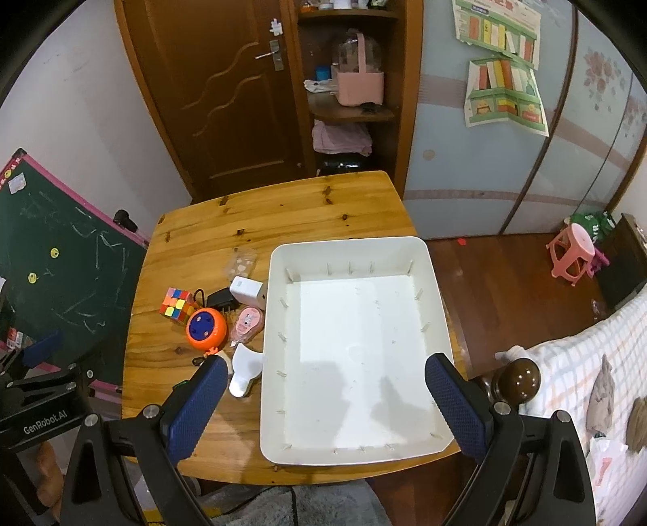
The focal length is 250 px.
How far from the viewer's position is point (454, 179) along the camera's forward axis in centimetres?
93.7

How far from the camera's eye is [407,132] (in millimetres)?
726

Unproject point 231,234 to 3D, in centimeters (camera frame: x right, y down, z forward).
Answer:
(-21.9, -11.8, 53.4)

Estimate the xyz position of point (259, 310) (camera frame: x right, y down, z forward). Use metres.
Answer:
(-0.116, 0.043, 0.415)

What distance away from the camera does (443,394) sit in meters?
0.089

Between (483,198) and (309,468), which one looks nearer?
(309,468)

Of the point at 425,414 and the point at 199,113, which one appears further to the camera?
the point at 199,113

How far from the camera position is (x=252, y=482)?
0.937 feet

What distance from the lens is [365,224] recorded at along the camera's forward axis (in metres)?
0.515

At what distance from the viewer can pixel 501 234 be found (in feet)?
4.262

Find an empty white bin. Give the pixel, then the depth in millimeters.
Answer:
[356,348], 386 millimeters

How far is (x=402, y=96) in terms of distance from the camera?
609mm

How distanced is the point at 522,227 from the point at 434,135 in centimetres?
101.6

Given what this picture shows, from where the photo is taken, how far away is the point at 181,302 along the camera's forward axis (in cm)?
39.2

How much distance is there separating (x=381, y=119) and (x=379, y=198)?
0.439 m

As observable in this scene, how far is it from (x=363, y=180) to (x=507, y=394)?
639 mm

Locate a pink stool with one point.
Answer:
(572, 249)

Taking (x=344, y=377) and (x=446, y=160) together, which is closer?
(x=344, y=377)

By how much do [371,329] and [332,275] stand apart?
11.8cm

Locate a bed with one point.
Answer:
(586, 384)
